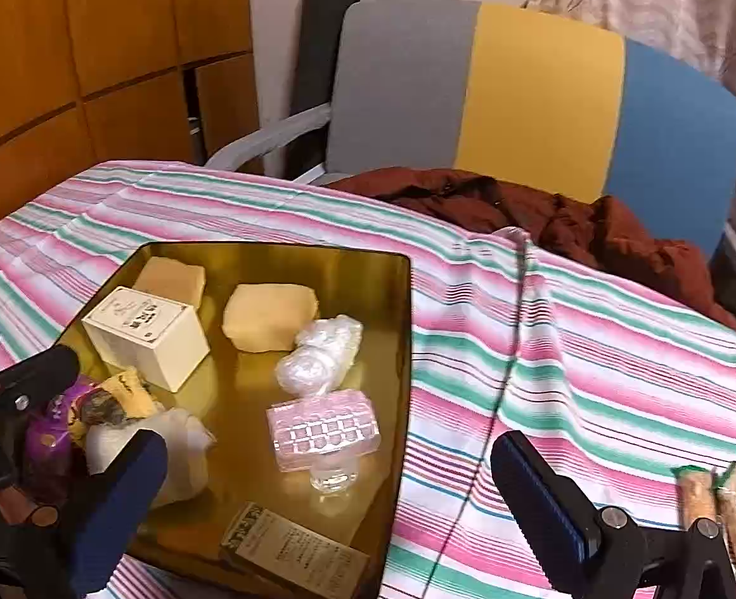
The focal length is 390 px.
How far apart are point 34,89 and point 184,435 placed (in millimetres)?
984

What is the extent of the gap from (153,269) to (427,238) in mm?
304

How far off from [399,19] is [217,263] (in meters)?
0.88

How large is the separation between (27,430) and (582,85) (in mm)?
1089

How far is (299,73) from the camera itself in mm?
1085

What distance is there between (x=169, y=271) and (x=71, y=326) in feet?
0.36

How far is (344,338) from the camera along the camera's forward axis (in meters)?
0.28

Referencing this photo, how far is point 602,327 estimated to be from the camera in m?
0.36

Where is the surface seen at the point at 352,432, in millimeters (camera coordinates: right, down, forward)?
(-8, 80, 226)

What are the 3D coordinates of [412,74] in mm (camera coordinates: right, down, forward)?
(126, -575, 880)

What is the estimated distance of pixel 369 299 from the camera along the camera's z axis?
36.1 centimetres

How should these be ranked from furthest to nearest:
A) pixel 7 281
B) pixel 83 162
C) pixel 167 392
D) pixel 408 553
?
1. pixel 83 162
2. pixel 7 281
3. pixel 167 392
4. pixel 408 553

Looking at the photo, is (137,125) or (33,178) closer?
(33,178)

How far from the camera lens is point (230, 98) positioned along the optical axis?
124.3 centimetres

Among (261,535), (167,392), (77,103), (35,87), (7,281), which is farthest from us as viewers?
(77,103)

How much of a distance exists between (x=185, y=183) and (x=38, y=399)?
57.3cm

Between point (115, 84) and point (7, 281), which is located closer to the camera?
point (7, 281)

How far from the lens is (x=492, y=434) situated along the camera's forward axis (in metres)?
0.26

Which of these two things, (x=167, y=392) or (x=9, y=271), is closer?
(x=167, y=392)

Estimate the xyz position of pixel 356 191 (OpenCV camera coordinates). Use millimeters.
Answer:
(-19, -207, 731)

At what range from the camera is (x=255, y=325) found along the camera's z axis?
295mm

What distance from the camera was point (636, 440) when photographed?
10.18 inches

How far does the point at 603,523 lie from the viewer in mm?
64
